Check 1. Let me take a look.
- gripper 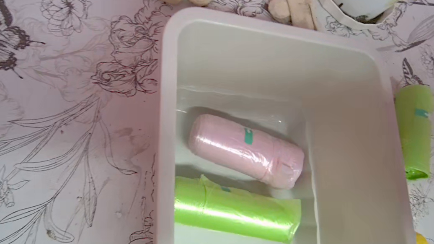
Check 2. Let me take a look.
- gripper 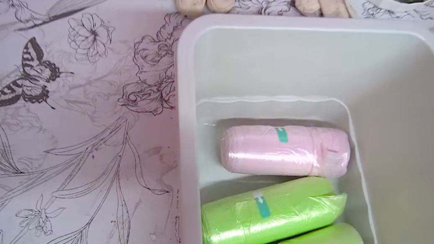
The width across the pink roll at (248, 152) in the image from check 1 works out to 5 cm.
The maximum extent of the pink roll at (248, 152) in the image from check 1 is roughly 14 cm.
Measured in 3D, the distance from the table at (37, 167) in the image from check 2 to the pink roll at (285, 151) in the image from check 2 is 26 cm.
